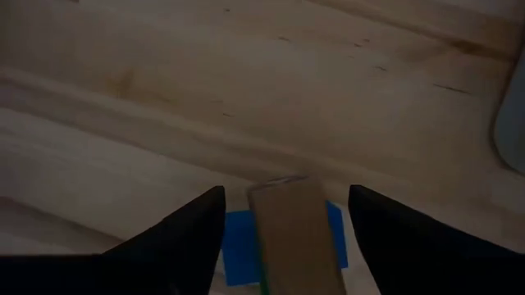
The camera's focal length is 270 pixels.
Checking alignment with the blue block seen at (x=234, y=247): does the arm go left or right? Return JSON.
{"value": "left"}
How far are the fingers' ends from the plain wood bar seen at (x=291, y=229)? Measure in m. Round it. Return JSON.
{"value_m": 0.02}
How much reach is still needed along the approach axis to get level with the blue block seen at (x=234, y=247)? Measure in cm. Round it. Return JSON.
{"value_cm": 1}
